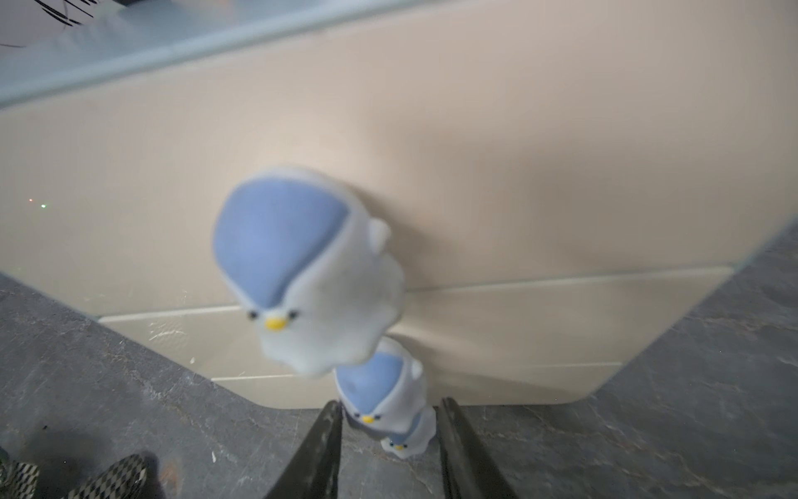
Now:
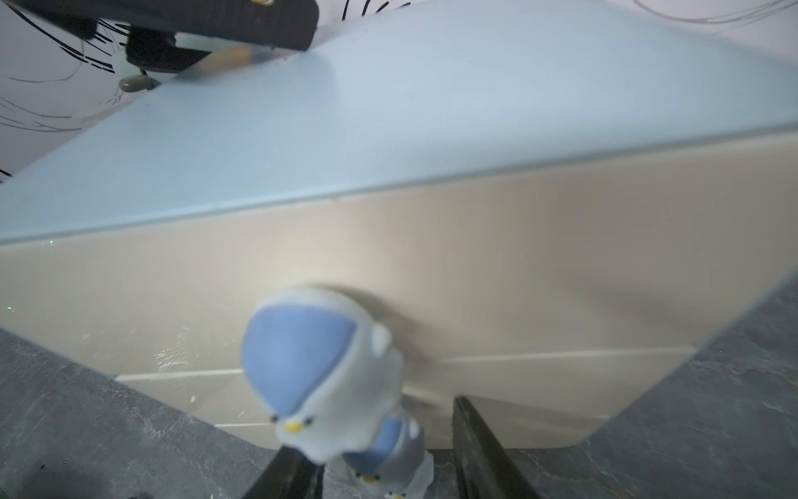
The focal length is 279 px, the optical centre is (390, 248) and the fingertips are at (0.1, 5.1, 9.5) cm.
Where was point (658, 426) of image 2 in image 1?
[668, 382]
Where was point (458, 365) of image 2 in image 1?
[465, 295]
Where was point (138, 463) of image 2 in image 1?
[139, 423]
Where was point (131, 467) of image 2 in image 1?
[132, 427]
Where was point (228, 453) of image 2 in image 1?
[229, 412]
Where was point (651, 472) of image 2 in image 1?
[660, 426]
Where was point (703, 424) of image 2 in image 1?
[714, 379]
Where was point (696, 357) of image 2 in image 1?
[708, 315]
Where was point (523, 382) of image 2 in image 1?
[531, 321]
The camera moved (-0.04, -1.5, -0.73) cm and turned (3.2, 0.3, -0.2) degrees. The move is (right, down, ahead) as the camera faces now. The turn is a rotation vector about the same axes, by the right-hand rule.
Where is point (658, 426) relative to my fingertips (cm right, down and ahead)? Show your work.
Same point in image 1: (668, 382)
Lens distortion: small, but non-square pixels can throw off triangulation
Depth by eye ≈ 14.5 cm
Right of the camera ≈ 14.0 cm
Down from the camera ≈ 8.7 cm
Offset = (right, down, depth) − fingertips = (14.0, 8.7, 14.5) − (0.1, 5.1, 9.5) = (13.9, 3.6, 5.0) cm
Would the fingertips close on that exact spot? no
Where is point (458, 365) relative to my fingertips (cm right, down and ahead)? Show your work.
Same point in image 1: (465, 295)
Lens distortion: small, but non-square pixels can throw off triangulation
Depth by eye ≈ 7.5 cm
Right of the camera ≈ 1.8 cm
Down from the camera ≈ 3.0 cm
Offset = (right, down, depth) − fingertips = (1.8, 3.0, 7.5) − (0.1, 5.1, 9.5) = (1.7, -2.1, -2.0) cm
Would the fingertips close on that exact spot? no
